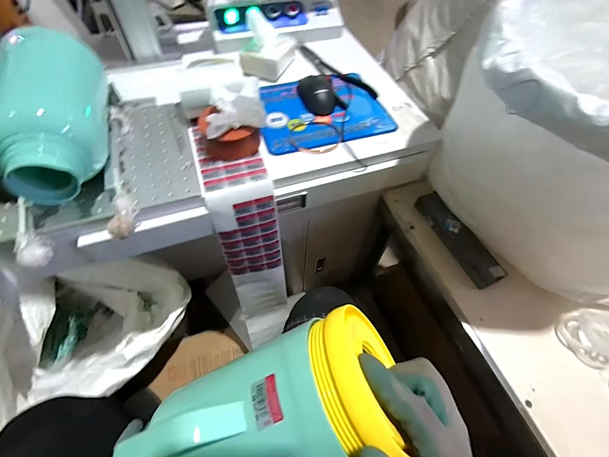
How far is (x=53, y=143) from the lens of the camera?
1.211 feet

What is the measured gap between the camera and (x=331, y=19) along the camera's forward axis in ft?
2.401

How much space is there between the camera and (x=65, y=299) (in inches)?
38.14

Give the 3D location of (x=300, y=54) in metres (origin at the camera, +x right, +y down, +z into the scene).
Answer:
(-0.010, -0.407, 0.692)

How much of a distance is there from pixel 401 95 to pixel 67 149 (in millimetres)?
604

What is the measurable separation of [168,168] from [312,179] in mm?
240

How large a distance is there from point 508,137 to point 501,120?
0.91 inches

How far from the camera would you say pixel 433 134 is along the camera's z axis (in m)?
0.572

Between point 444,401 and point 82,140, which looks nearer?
point 444,401

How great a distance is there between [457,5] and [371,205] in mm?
548

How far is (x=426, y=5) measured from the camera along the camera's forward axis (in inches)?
32.47

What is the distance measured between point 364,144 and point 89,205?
453 mm

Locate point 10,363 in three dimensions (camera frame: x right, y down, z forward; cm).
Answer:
(-76.3, 35.0, 76.6)

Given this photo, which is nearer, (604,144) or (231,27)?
(604,144)

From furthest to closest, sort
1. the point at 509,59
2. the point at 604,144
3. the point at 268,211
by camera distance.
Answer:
1. the point at 268,211
2. the point at 509,59
3. the point at 604,144

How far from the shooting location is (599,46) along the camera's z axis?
0.313 metres

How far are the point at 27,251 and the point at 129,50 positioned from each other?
475 millimetres

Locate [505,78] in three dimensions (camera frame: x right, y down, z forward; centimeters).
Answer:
(22.0, -16.4, 32.3)

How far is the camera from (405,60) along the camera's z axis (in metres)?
0.869

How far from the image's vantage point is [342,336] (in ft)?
0.817

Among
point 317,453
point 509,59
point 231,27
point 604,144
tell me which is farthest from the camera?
point 231,27

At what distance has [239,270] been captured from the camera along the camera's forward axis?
1.968 ft
